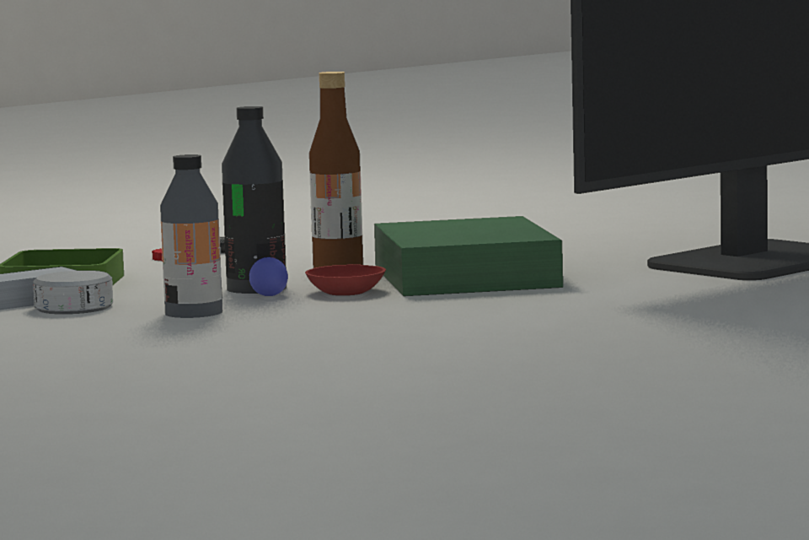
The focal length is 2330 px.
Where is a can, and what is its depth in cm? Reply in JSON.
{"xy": [72, 292], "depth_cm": 248.8}
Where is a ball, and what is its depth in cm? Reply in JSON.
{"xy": [268, 277], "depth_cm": 254.9}
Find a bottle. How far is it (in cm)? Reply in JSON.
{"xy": [251, 201], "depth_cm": 257.8}
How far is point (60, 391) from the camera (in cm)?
209.5
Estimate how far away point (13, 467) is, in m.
1.81
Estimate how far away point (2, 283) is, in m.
2.53
